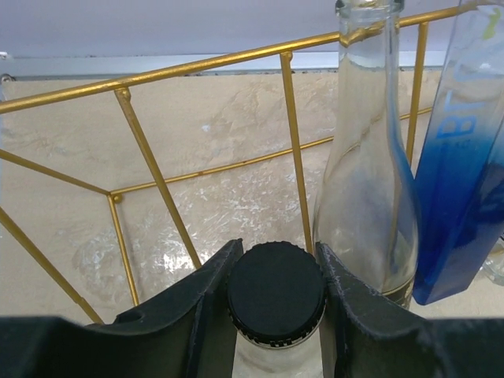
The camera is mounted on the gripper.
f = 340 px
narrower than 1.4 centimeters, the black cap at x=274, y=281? no
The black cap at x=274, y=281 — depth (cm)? 9.3 centimeters
